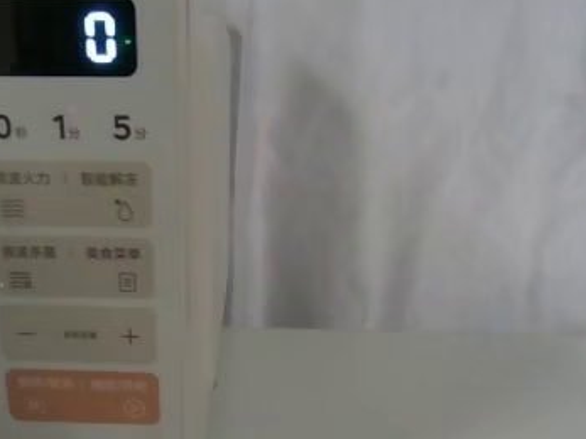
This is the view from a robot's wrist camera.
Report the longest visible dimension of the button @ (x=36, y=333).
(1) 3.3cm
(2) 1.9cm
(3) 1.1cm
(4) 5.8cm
4
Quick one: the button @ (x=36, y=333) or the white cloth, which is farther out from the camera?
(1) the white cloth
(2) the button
1
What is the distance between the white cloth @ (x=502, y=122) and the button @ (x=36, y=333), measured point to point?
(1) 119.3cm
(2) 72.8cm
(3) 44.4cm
3
